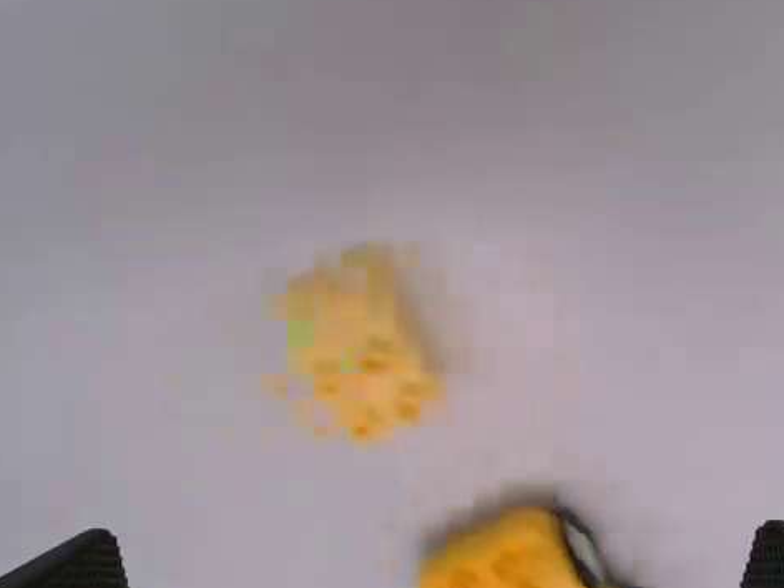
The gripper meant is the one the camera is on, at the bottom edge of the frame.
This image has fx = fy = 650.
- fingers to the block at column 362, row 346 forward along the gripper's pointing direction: 9.0cm
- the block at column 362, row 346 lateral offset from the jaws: 2.0cm to the left
